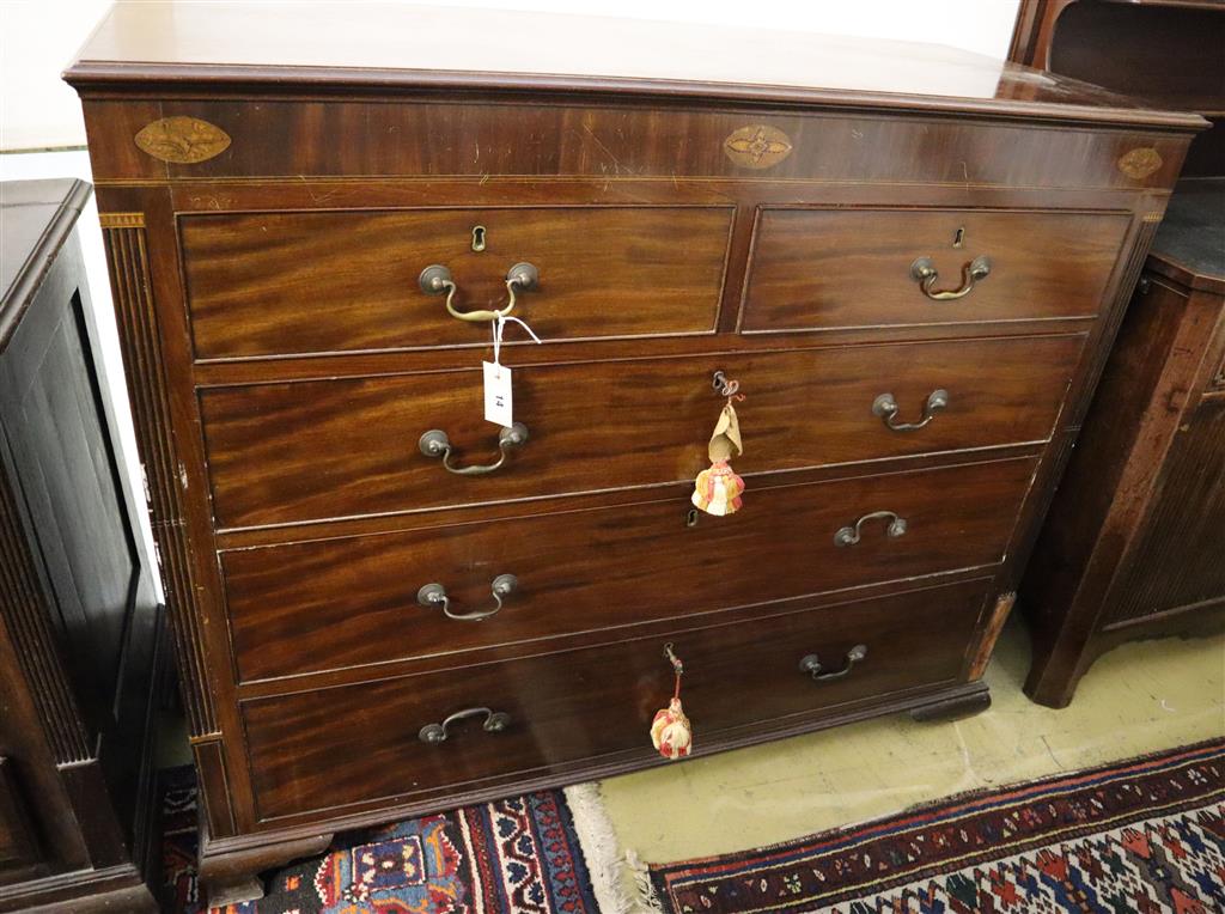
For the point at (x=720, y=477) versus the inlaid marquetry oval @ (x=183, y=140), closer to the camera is the inlaid marquetry oval @ (x=183, y=140).
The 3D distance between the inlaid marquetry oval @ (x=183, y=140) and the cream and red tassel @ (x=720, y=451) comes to 0.73 metres.
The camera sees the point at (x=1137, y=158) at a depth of 1.64 metres.
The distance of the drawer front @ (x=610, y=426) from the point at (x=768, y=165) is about 0.37 metres.
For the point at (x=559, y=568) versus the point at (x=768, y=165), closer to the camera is the point at (x=768, y=165).
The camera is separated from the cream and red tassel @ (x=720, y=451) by 1.64 metres.
